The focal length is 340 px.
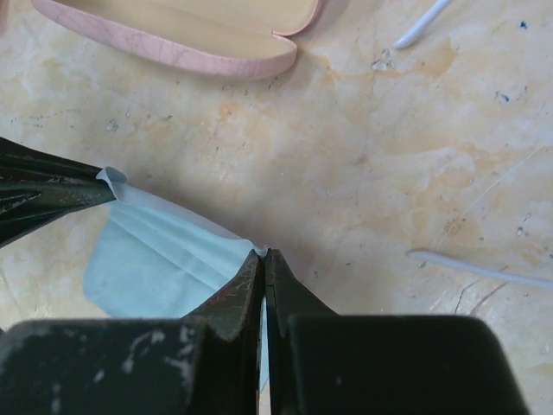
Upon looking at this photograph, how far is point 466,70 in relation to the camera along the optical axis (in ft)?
0.519

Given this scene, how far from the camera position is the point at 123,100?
221 millimetres

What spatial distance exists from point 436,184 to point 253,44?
0.418ft

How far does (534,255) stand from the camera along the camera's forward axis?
143mm

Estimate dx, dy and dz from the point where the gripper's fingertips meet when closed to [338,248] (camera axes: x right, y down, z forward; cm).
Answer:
(3.4, -0.1, 2.0)

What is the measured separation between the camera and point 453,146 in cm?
15.7

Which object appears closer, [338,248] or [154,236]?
[338,248]

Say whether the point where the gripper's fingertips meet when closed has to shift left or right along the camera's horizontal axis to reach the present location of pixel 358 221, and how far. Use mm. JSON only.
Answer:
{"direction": "right", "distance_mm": 44}

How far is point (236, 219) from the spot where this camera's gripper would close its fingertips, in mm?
46

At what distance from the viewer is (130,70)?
0.729 ft

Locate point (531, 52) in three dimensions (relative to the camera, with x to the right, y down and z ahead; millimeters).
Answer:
(115, -71, 150)

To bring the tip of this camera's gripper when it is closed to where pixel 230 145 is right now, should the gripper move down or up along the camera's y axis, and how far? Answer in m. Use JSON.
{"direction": "up", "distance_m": 0.057}

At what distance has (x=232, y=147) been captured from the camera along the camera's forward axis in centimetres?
19.3

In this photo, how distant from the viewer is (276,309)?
83 mm

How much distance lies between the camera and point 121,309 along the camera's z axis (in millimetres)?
206

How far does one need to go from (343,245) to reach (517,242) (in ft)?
0.246

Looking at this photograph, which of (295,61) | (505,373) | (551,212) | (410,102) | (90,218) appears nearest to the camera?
(505,373)

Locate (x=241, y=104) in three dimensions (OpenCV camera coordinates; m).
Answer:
(-0.020, -0.061, 0.194)

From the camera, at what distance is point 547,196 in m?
0.143

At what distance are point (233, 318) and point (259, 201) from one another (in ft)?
0.367

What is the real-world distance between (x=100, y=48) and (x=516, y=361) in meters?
0.299

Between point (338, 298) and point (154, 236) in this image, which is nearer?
point (338, 298)

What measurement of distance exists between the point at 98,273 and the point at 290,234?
12.9 cm

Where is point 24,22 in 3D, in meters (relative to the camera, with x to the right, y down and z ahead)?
(-0.195, -0.145, 0.260)

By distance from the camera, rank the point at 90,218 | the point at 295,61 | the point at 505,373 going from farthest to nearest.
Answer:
the point at 90,218, the point at 295,61, the point at 505,373

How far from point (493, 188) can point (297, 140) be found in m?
0.095
